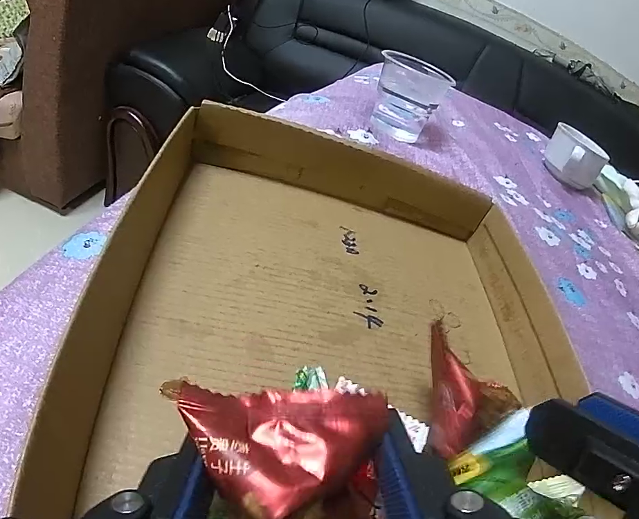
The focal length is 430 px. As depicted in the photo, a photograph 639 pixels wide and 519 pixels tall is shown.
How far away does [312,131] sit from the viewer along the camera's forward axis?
245 millimetres

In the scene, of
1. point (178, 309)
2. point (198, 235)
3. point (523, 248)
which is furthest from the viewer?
point (523, 248)

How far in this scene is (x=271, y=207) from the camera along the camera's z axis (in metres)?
0.237

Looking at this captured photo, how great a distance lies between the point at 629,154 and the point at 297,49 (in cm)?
127.9

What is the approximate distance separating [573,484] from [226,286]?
0.173 m

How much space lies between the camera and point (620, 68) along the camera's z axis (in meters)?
1.285

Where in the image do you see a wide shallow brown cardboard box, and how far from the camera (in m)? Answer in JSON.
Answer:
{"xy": [318, 244], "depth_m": 0.225}

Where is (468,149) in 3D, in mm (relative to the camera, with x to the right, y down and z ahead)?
(169, -128, 456)

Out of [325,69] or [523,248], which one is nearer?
[523,248]

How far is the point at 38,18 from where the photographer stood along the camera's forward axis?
2.733 feet

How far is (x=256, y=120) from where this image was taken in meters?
0.236

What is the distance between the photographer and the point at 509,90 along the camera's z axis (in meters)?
1.303

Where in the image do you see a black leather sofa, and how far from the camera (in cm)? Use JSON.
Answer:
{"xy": [387, 30], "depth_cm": 132.6}

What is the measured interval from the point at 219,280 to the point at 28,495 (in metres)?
0.123

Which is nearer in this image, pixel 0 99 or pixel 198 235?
pixel 198 235

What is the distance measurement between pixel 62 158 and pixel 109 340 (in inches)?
49.69

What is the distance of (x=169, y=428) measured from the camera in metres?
0.128

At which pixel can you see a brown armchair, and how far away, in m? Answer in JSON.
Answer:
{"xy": [96, 64], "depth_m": 1.031}

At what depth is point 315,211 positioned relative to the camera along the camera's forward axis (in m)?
0.247

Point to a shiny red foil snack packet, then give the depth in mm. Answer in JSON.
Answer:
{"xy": [290, 452], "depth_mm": 87}

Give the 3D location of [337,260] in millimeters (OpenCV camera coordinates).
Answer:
(9, 0, 220)
